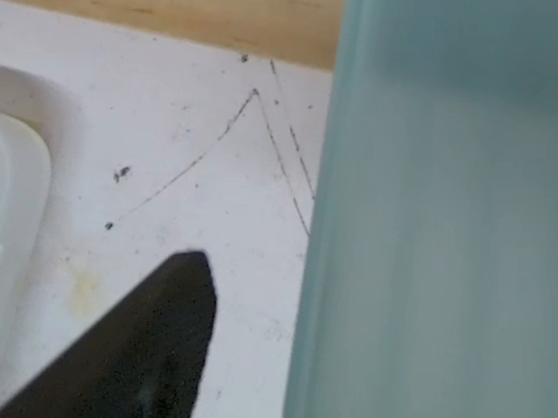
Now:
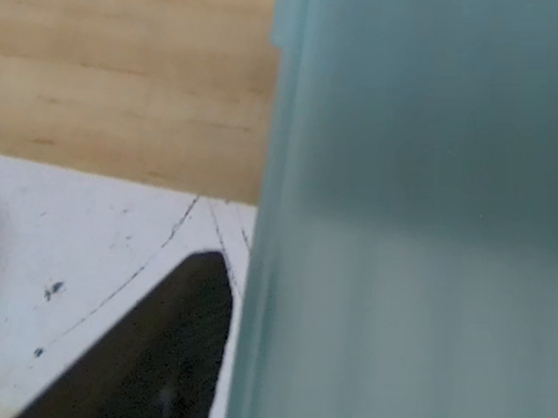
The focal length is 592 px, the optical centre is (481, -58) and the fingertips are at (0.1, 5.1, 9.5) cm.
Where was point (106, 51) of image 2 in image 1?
out of view
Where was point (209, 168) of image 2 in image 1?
[286, 36]
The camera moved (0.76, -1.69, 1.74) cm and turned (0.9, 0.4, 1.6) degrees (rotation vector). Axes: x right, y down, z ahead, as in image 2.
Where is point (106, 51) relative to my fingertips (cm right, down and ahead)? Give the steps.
Match in image 1: out of view, so can't triangulate
Estimated depth ~ 11.5 cm
Right of the camera = (x - centre x) * depth / focal length = (106 - 481) * 11.5 / 592 = -7.3 cm
Down from the camera = (y - centre y) * depth / focal length = (51 - (-58)) * 11.5 / 592 = 2.1 cm
From the fingertips = (right, down, depth) - fingertips = (-7.3, 2.1, 11.5) - (0.1, 5.1, 9.5) = (-7.4, -3.0, 2.0) cm
Between the fingers? no
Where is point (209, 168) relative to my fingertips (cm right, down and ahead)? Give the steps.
Match in image 1: (286, 36)
Lens distortion: small
With the camera's turn undone = (286, 36) rotated by (-0.9, -0.4, -1.6) degrees = (284, 51)
Shift in y = 51 - 168 = -117 px
Pixels from centre = 51 - (-58) = 109 px
Depth = (focal length * move down - pixels from centre * move ahead) / shift = (592 * (-1.69) - 109 * 1.74) / (-117) = (-1000.48 - 189.66) / (-117) = -1190.14 / (-117) = 10.2 cm
Right of the camera ~ -4.7 cm
Down from the camera ~ 3.6 cm
From the fingertips = (right, down, depth) - fingertips = (-4.7, 3.6, 10.2) - (0.1, 5.1, 9.5) = (-4.8, -1.5, 0.7) cm
Between the fingers? maybe
